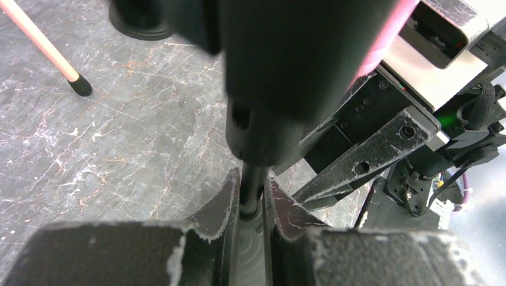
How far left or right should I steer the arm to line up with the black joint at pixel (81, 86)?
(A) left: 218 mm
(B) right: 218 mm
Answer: (A) left: 218 mm
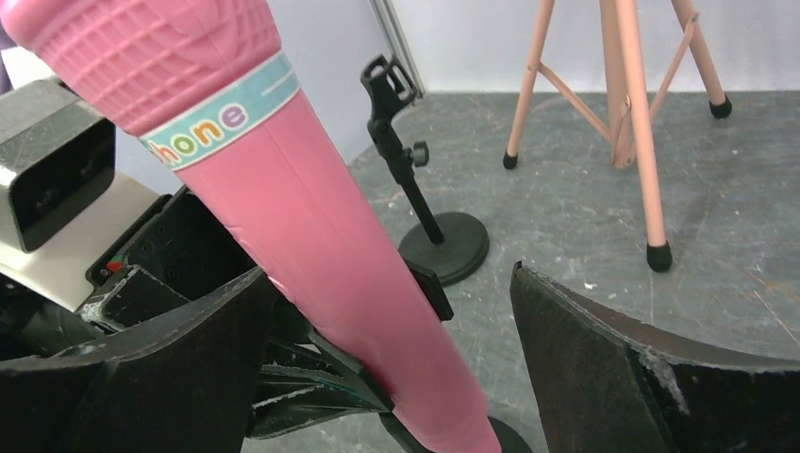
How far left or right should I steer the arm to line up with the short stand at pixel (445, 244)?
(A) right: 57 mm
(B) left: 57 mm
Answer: (A) right: 57 mm
